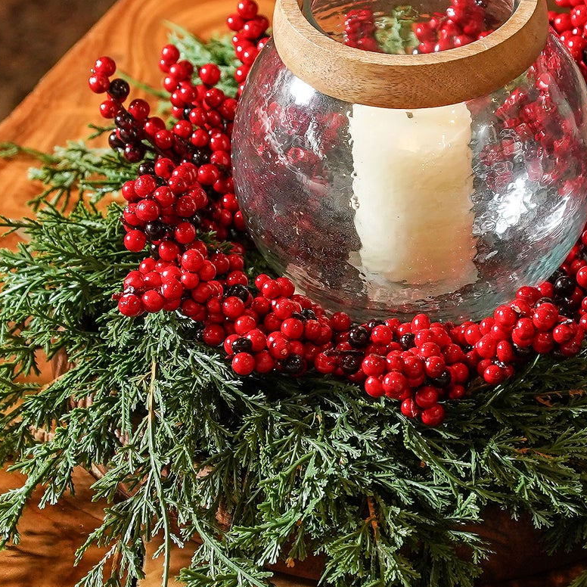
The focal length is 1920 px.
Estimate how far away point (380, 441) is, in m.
1.115
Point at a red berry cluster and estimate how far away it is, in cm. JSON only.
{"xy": [422, 341], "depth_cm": 111.9}
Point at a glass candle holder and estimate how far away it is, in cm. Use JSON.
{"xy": [413, 125], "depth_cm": 107.4}
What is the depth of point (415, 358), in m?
1.104
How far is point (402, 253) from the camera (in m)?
1.120
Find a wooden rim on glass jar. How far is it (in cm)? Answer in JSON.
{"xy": [410, 68], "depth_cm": 104.8}
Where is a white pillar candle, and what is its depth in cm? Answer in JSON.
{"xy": [413, 195], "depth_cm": 108.6}
